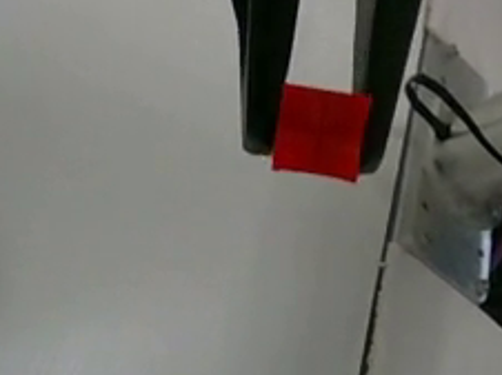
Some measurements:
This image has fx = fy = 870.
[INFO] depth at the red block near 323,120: 160 mm
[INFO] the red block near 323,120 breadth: 15 mm
